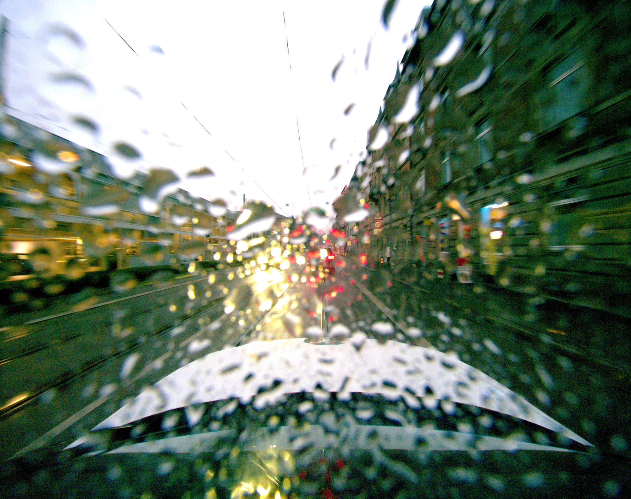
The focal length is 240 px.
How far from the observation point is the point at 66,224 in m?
13.0

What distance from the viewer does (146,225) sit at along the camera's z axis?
17.6 meters

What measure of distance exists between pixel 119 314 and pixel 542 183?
479 inches

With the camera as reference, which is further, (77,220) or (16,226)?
(77,220)

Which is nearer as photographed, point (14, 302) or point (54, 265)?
point (14, 302)

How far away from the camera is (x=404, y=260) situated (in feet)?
63.7

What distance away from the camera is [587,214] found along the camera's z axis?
596cm

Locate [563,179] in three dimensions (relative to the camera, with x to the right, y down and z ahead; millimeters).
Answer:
(6806, -1887, 6607)

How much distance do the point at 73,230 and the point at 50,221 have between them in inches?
60.7

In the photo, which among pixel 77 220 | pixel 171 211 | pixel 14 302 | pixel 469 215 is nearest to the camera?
pixel 14 302

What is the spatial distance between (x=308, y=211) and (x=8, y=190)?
1465 cm

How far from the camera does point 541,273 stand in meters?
7.22

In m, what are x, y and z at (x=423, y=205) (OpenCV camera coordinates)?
(6.88, -2.78, 15.72)

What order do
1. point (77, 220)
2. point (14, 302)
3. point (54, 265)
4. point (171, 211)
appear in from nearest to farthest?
point (14, 302), point (77, 220), point (54, 265), point (171, 211)

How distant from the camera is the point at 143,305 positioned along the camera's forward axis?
21.0 ft

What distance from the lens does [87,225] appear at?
43.1ft

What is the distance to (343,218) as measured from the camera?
18197 millimetres

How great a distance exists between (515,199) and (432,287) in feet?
13.4

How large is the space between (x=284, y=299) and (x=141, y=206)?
16.3m

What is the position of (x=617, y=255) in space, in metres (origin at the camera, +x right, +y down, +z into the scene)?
(6.77, 0.16, 5.37)

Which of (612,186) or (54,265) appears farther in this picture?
(54,265)

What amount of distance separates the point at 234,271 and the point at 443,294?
13523 mm

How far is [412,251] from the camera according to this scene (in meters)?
17.5
